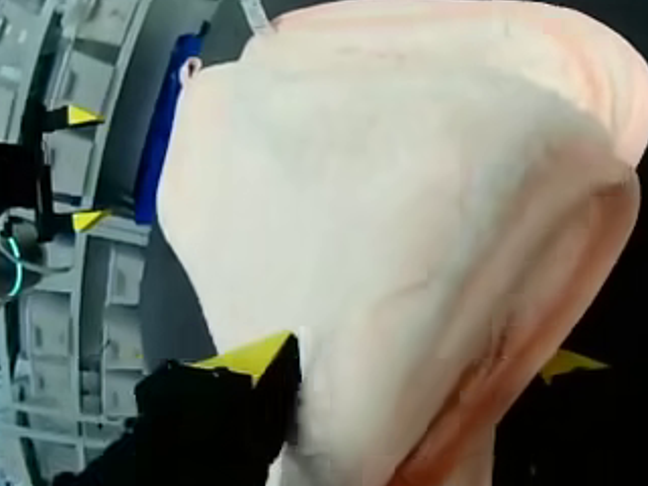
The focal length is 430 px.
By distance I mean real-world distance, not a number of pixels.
Can you estimate how far the spot at x=383, y=412 is from the spot at x=434, y=395? Roughly is fine.
Answer:
12 mm
Who is nearer to the camera, the spot at x=71, y=73 or the spot at x=644, y=203?
Answer:
The spot at x=644, y=203
How distant is the spot at x=118, y=393 from the spot at x=71, y=73? Roughly is fine.
Answer:
1666 mm
depth from camera for the spot at x=197, y=316
Roughly is fine.
Answer:
393 mm
